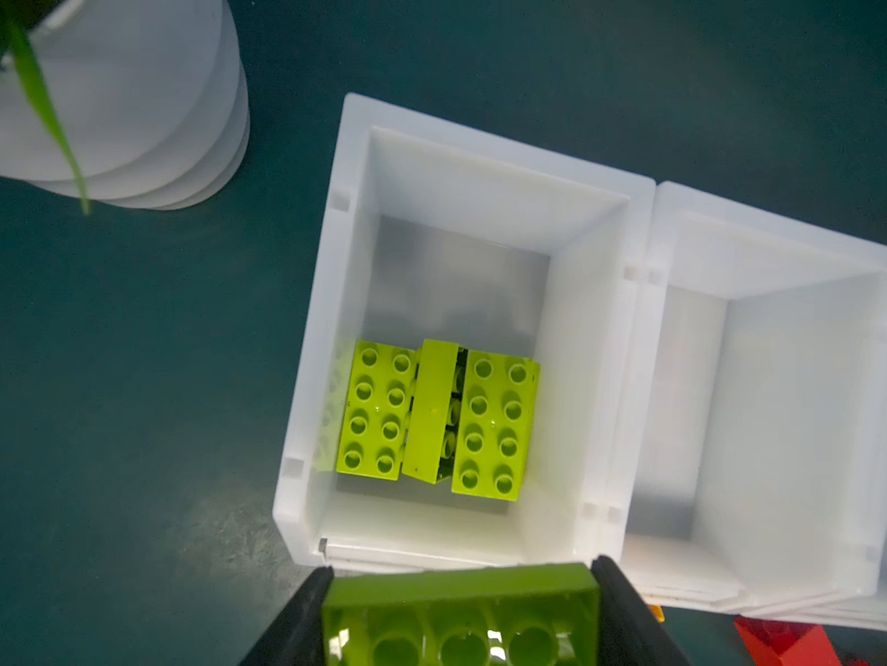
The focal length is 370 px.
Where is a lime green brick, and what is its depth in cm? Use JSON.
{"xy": [501, 378], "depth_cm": 17.8}
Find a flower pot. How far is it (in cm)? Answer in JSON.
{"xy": [143, 70], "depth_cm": 10.6}
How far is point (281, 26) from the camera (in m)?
0.196
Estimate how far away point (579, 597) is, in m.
0.062
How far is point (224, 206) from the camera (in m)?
0.194
